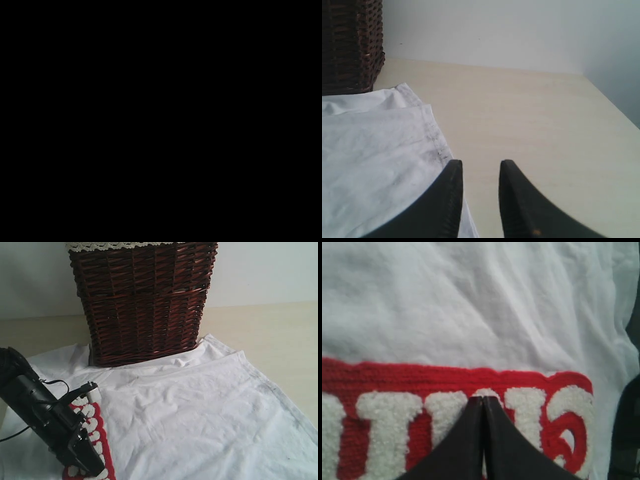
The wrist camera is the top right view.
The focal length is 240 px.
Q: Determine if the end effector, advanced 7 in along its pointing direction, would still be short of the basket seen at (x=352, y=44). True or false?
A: True.
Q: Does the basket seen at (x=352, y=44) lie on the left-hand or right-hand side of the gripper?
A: Horizontally, the basket seen at (x=352, y=44) is offset from the gripper to the left.
